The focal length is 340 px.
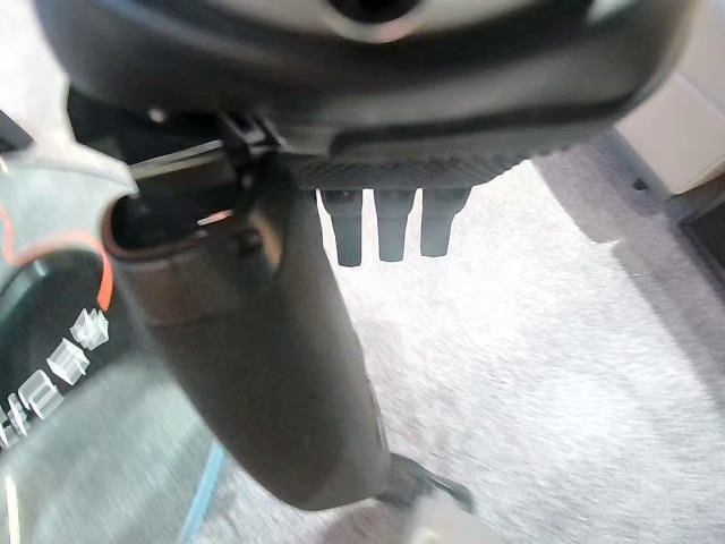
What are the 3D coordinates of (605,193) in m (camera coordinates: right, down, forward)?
(0.477, -0.180, 0.676)

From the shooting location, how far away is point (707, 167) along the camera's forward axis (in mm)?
527

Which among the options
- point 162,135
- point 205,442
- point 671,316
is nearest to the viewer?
point 162,135

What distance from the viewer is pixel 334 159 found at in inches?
2.37

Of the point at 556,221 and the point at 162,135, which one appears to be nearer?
the point at 162,135

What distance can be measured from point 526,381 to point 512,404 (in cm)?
4.4

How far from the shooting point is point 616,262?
0.616 meters

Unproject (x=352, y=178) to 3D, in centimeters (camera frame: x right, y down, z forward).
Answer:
(-0.2, -2.2, 7.1)

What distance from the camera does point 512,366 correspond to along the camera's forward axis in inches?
22.30

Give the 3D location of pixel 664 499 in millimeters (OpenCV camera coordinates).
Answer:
(421, 301, 473)

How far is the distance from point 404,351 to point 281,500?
1.721 ft

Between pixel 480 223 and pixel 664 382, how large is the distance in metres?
0.389

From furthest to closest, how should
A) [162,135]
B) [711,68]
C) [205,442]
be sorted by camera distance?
[711,68]
[205,442]
[162,135]

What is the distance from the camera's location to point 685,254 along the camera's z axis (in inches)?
23.89

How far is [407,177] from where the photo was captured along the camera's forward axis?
7.4 cm

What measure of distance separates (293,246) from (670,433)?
67.8cm

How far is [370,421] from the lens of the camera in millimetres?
92

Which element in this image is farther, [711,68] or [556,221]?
[556,221]

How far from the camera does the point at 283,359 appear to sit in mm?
68

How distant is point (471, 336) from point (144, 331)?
584 millimetres

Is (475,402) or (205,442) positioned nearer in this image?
(205,442)

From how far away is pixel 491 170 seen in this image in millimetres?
70

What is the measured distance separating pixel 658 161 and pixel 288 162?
0.777 m
